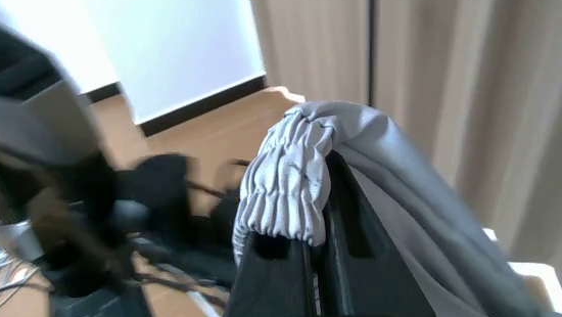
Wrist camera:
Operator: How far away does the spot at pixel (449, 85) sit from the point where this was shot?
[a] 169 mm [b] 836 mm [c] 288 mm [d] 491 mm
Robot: b
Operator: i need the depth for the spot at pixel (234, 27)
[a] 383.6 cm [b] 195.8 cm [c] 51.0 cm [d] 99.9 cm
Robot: b
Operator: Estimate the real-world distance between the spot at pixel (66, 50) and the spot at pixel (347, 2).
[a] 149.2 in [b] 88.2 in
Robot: b
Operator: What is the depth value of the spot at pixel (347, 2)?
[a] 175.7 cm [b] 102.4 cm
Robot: b
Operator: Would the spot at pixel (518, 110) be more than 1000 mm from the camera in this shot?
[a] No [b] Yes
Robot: a
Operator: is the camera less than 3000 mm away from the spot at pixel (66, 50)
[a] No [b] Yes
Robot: b
